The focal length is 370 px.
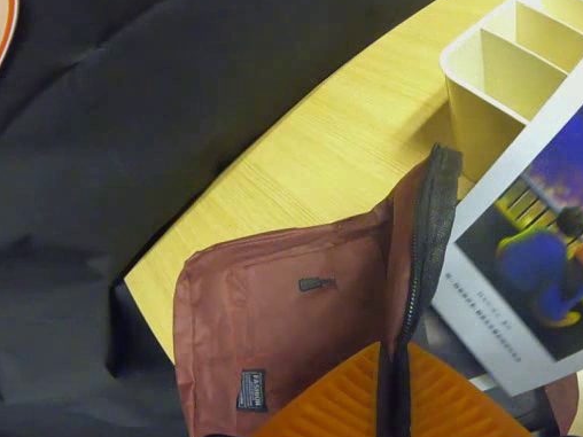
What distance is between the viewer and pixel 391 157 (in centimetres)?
49.1

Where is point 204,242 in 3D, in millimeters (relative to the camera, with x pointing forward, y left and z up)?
(549, 133, -41)

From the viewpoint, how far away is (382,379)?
11.3 cm

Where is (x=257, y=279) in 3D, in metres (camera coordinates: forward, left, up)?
(0.334, 0.033, -0.063)

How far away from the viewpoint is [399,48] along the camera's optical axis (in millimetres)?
587

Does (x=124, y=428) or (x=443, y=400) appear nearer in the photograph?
(x=443, y=400)

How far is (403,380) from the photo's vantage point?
109 mm

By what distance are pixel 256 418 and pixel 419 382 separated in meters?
0.22

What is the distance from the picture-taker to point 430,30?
1.927 ft

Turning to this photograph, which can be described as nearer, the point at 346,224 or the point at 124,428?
the point at 346,224

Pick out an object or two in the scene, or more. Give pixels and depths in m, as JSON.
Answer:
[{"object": "wooden table", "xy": [326, 140], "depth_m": 0.545}]

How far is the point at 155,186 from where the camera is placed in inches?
19.33

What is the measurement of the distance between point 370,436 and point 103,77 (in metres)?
0.39

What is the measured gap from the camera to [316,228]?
341 mm

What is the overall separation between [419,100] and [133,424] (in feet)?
2.45

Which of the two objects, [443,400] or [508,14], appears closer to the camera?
[443,400]

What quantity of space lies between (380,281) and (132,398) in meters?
0.45

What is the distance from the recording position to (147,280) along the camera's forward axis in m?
0.57
